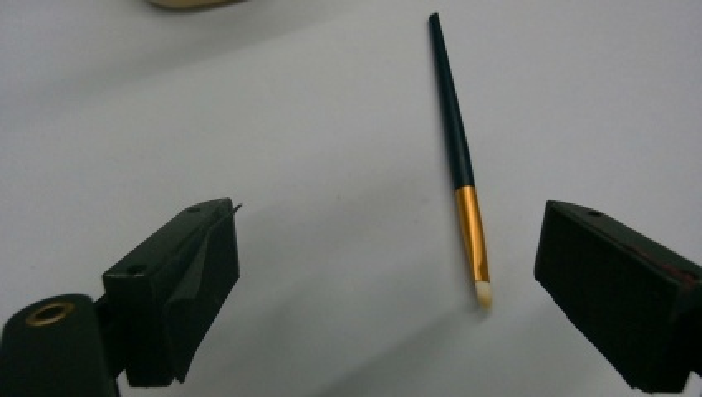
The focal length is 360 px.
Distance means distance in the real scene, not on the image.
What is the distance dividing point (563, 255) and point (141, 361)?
91 millimetres

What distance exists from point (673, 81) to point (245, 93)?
0.209 meters

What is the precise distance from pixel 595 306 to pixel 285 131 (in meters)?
0.120

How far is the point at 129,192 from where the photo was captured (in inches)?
5.22

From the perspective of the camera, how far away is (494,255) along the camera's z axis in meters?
0.129

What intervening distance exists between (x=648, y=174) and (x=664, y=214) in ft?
0.061

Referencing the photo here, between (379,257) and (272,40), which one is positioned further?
(272,40)

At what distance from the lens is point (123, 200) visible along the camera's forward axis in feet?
0.429

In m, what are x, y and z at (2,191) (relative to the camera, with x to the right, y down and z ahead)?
(-0.127, -0.003, 0.130)

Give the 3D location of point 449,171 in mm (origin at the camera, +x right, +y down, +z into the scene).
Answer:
(39, -11, 145)

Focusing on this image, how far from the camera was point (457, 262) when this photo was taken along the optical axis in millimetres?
127

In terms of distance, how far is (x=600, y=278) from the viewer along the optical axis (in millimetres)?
74

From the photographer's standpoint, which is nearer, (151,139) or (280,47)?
(151,139)

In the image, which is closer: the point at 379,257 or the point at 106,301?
the point at 106,301

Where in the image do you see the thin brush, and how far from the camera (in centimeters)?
[462,166], 14.1 centimeters

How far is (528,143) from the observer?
0.154 meters

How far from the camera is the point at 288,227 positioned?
129mm

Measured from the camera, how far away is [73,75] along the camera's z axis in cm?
15.8
